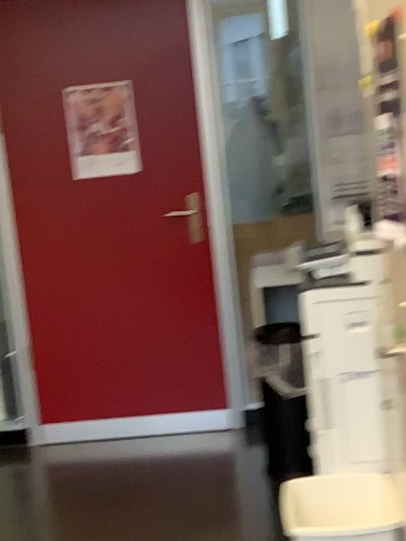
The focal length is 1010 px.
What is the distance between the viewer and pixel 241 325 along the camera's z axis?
189 inches

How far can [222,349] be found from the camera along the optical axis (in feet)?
15.8

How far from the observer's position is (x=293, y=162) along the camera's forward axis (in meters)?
4.76

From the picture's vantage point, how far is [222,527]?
12.2ft

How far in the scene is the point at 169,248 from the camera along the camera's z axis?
15.6ft

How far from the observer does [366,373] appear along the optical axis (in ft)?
10.5

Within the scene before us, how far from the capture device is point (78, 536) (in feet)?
12.3

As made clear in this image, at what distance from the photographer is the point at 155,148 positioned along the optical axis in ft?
15.3

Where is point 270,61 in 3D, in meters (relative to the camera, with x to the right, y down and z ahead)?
(0.31, -0.96, 4.66)

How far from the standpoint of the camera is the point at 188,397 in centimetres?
487
